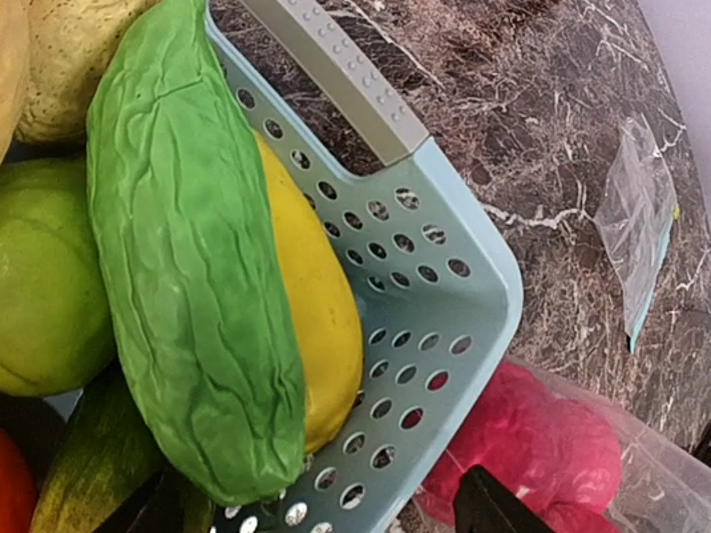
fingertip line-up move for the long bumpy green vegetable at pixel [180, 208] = Left 2.8 cm; up 5.9 cm
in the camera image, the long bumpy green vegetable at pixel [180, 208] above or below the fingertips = Above
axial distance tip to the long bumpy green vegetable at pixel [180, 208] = 2.2 cm
